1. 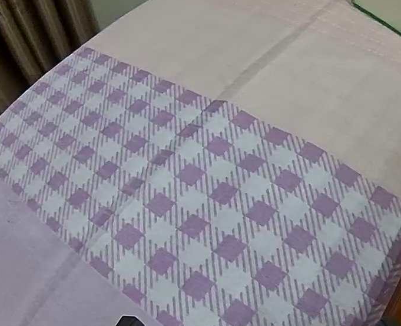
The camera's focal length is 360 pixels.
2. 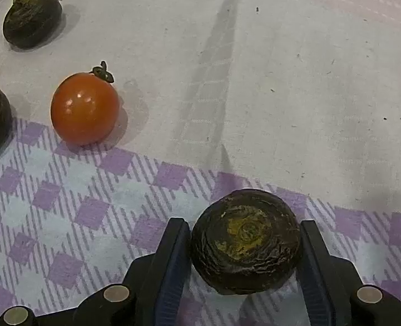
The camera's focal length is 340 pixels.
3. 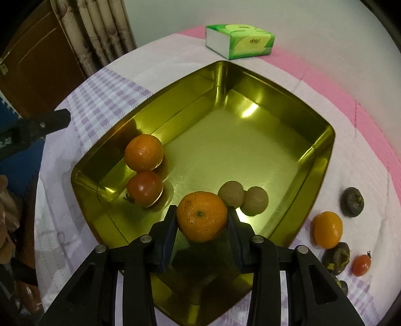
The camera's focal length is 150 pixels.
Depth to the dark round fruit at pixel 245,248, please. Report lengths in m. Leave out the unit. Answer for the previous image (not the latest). 0.104
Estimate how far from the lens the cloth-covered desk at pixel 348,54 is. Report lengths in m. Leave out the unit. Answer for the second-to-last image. 0.162
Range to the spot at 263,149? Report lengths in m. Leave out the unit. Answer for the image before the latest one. 0.142
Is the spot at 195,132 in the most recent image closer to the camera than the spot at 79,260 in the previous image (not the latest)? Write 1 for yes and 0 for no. 0
